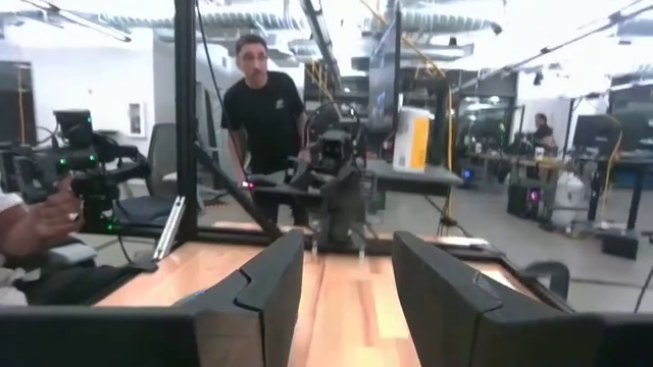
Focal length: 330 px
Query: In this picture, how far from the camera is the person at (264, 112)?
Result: 142 cm.
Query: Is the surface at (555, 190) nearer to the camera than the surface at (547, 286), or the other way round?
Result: The surface at (547, 286).
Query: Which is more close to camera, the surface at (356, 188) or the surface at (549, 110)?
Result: The surface at (356, 188).
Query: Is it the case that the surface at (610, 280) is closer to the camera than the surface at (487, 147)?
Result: Yes.
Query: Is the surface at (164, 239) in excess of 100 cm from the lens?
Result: No.
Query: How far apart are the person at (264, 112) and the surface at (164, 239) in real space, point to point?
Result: 83 cm.
